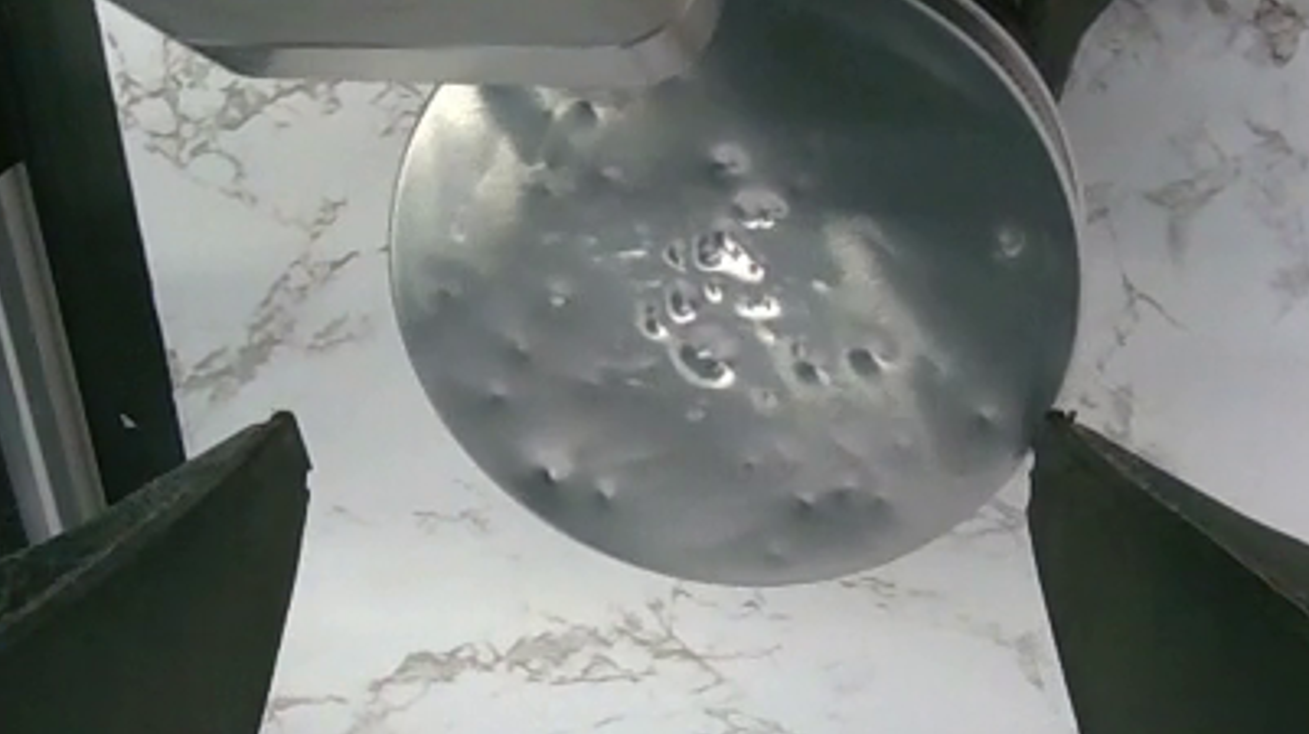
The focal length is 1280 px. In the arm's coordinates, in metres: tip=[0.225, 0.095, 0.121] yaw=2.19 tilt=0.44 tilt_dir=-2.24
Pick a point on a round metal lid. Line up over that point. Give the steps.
Round metal lid: at (739, 314)
Going straight down, the gripper lands at: (676, 413)
Gap right in the image ≈ 0.008 m
Gap up in the image ≈ 0.013 m
Image right, in the arm's axes = (cos(yaw), sin(yaw)) = (cos(2.19), sin(2.19)) = (-0.580, 0.814)
Image up, in the arm's axes = (-sin(yaw), cos(yaw)) = (-0.814, -0.580)
Move = gap right × image right + gap up × image up = 0.008 × (-0.580, 0.814) + 0.013 × (-0.814, -0.580) = (-0.015, -0.001) m
New position = tip + move = (0.225, 0.095) + (-0.015, -0.001) = (0.210, 0.094) m
Distance to move = √((-0.015)² + (-0.001)²) = 0.015 m
Lined up before the move (within 0.02 m)? 0.015 < 0.02, so yes
